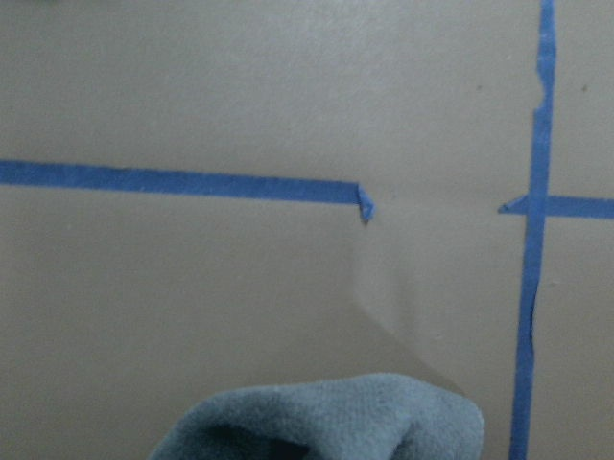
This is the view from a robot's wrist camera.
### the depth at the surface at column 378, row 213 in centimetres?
19.9 centimeters

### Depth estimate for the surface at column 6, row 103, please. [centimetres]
17.4 centimeters

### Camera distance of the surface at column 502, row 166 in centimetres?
20.8 centimeters

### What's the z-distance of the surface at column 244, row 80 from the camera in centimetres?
18.8 centimeters

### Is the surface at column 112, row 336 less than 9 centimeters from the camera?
No

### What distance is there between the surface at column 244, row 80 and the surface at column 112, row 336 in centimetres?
12.0 centimeters

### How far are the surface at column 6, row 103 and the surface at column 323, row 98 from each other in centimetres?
12.8 centimeters

